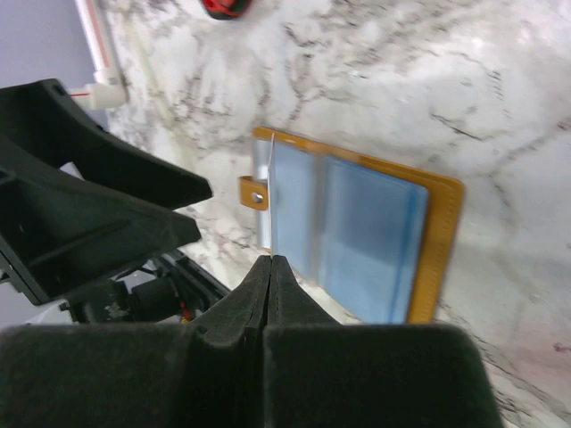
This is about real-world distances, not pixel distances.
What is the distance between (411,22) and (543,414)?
18.4 cm

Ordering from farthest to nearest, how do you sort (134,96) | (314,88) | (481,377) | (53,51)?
1. (53,51)
2. (134,96)
3. (314,88)
4. (481,377)

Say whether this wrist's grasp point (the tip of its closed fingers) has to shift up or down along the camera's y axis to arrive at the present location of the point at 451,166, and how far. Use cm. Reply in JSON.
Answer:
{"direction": "up", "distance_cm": 4.2}

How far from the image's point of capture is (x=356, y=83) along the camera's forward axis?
0.186 m

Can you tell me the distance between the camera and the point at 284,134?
0.239 m

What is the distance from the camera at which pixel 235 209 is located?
1.084 feet

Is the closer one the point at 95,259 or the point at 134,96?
the point at 95,259

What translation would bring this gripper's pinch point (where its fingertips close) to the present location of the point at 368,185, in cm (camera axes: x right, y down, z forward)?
(4.9, -3.6, 3.8)

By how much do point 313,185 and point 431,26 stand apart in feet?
0.348

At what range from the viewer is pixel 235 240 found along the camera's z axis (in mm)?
348

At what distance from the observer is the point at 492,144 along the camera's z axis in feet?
0.464

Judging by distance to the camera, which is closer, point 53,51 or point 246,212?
point 246,212

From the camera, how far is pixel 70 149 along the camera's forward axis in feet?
0.687

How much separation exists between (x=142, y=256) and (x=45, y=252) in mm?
46

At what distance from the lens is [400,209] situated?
0.174 m

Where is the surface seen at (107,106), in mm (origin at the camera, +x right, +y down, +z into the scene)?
(-252, -153, 485)

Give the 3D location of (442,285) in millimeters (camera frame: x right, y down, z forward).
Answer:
(79, 35, 177)

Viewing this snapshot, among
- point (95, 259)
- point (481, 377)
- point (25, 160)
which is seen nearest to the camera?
point (481, 377)

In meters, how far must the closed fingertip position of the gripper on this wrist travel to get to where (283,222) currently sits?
0.110

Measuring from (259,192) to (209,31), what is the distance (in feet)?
0.468

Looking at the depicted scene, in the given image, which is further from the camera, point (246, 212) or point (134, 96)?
point (134, 96)

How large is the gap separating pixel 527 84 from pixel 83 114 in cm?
23.2

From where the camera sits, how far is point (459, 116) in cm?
14.9

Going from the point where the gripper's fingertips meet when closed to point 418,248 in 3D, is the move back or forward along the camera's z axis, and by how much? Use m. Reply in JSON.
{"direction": "forward", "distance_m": 0.026}

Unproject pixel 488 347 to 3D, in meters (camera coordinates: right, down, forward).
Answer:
(0.096, 0.063, 0.166)

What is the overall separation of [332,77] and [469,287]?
0.132 metres

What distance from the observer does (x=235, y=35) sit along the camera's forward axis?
10.15 inches
